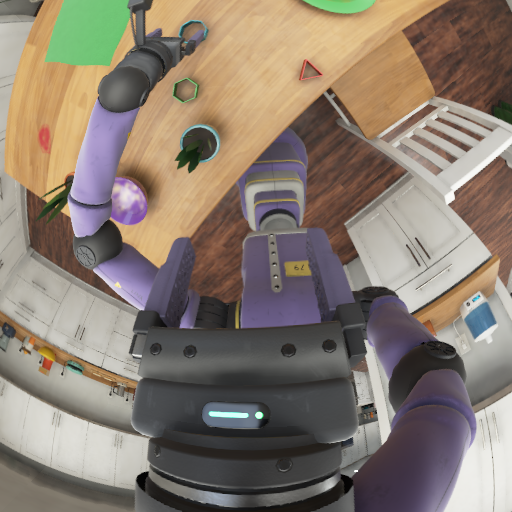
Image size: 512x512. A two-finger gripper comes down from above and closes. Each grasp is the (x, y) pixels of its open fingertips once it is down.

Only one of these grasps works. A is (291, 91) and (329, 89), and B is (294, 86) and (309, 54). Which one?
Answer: B

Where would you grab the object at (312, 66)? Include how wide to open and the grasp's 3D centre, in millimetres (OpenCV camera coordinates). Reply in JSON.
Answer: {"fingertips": [[303, 89], [309, 52]], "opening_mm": 89, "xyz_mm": [107, -390, 335]}

